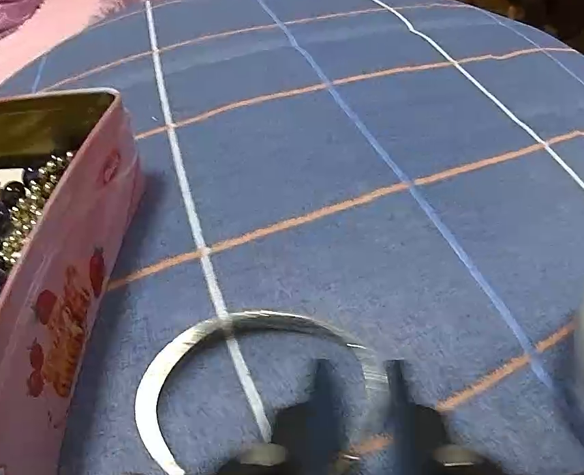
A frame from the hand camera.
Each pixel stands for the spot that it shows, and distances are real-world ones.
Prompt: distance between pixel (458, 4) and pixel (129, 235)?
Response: 330 mm

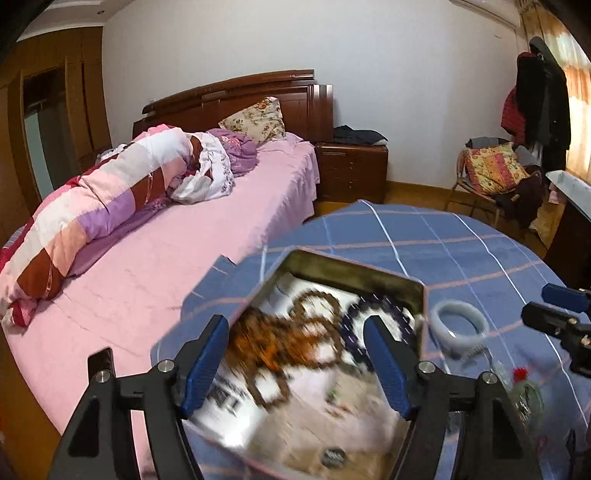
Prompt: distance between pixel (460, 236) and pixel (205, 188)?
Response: 852 mm

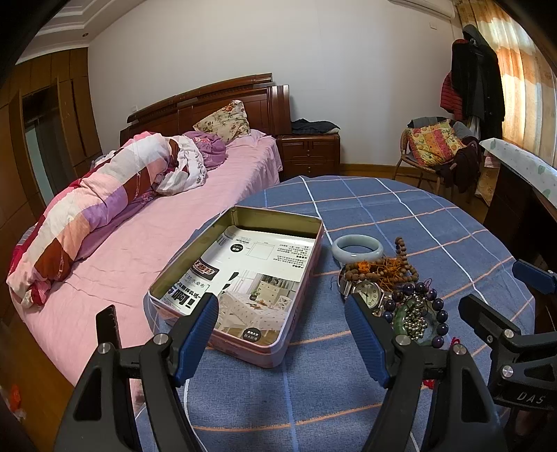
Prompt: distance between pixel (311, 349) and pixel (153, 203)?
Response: 969 mm

